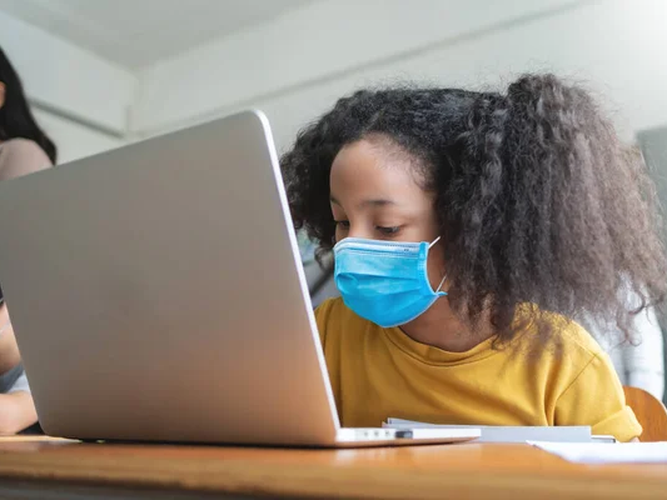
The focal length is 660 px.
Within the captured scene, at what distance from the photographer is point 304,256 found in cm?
264

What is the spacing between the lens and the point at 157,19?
3.18 meters

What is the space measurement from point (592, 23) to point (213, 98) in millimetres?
1803

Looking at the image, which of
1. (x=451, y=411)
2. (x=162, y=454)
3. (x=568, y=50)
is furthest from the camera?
(x=568, y=50)

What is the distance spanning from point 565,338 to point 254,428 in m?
0.55

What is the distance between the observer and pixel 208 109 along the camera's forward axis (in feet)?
10.8

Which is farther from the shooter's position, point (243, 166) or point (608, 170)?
point (608, 170)

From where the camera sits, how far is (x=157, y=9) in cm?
309

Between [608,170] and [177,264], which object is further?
[608,170]

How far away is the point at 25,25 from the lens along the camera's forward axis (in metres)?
3.12

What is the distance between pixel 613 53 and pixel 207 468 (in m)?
2.28

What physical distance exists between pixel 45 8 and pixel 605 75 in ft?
7.97

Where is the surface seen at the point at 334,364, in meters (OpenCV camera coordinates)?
(0.00, 0.19, 1.13)

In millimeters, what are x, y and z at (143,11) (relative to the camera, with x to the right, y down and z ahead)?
(-887, -1112, 3112)

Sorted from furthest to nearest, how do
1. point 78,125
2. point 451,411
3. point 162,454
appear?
point 78,125 → point 451,411 → point 162,454

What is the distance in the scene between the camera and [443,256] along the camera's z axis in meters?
1.01

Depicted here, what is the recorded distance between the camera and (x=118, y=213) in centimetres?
59

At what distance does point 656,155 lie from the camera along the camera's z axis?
6.61 ft

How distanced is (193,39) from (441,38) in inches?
54.5

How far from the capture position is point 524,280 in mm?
914

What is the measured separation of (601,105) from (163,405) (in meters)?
0.80

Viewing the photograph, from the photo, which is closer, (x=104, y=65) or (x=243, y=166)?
(x=243, y=166)

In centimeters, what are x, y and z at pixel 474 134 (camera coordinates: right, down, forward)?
(21, -17, 99)
